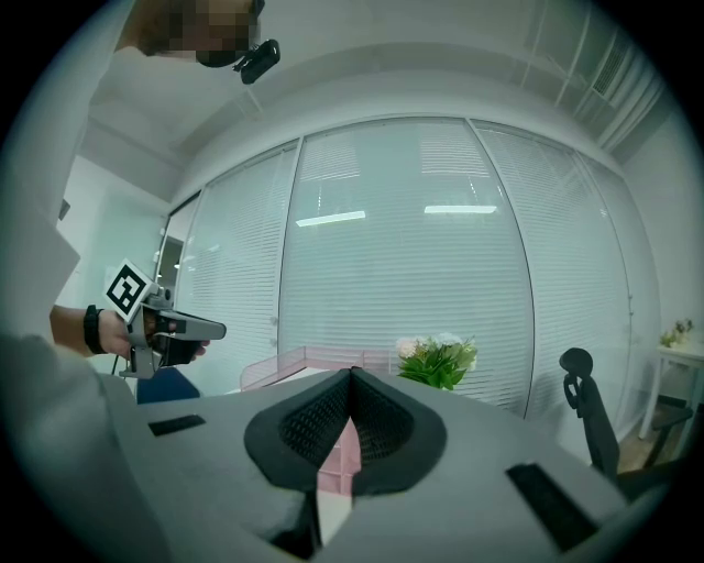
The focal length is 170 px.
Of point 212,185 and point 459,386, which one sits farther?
point 212,185

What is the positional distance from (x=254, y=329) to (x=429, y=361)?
762 millimetres

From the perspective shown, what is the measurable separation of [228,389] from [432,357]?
1.04m

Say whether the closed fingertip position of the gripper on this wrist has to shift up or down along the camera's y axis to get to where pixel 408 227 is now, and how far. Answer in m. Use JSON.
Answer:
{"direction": "up", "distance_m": 0.278}

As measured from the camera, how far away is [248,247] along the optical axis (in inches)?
32.84

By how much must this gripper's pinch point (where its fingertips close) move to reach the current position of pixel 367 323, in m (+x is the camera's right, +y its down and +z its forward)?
(0.067, 0.105, 0.505)

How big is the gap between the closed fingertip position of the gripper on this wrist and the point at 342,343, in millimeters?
546

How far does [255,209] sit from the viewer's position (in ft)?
2.90

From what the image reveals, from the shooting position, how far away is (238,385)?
2.281 feet

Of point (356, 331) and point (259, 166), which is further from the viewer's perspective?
point (259, 166)

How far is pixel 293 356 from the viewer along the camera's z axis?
514 millimetres

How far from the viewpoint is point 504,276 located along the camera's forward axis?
1.716 ft

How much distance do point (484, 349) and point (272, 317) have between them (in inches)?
34.99

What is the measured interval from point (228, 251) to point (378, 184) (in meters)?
0.94

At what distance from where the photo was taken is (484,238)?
1.857ft

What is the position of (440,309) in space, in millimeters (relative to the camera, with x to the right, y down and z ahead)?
(324, 102, 562)

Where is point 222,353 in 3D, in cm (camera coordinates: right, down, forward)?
(-73.0, 40.6, 75.6)

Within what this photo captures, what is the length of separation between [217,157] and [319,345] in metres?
2.11

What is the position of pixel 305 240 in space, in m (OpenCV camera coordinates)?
(-0.217, -0.193, 0.742)

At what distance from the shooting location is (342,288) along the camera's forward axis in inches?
25.93

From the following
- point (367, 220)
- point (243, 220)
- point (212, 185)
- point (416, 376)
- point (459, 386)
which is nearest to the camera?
point (416, 376)

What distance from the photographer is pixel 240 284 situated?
80.2cm

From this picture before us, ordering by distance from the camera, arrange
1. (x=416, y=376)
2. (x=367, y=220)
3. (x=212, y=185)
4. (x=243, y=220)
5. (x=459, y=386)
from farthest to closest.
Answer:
(x=212, y=185), (x=243, y=220), (x=367, y=220), (x=459, y=386), (x=416, y=376)

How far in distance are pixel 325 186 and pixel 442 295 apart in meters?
0.75

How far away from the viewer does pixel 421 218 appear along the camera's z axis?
2.094 ft

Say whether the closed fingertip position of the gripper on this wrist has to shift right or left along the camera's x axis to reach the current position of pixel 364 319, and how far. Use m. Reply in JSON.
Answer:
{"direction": "right", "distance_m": 0.054}

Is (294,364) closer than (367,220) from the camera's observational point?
Yes
